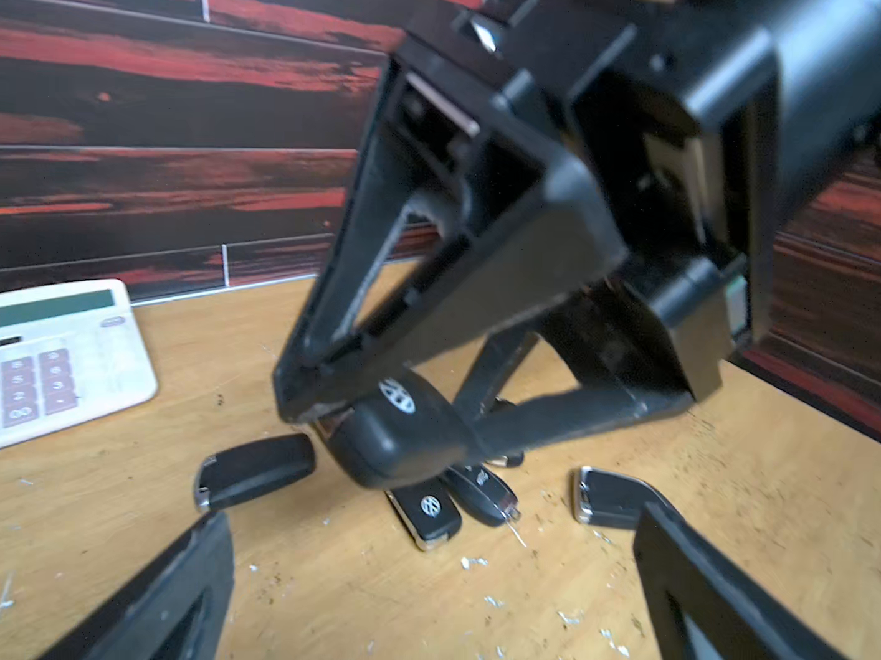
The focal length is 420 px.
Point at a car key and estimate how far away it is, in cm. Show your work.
Location: (424, 508)
Edge pixels: (404, 523), (450, 497)
Apparent size = sqrt((450 - 404)^2 + (523 - 497)^2) = 53 px
True size: about 3.4 cm
Distance = focal length * true size / apparent size = 420 * 3.4 / 53 = 26.9 cm
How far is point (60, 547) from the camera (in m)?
0.239
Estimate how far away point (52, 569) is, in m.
0.229
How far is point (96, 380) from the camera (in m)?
0.330
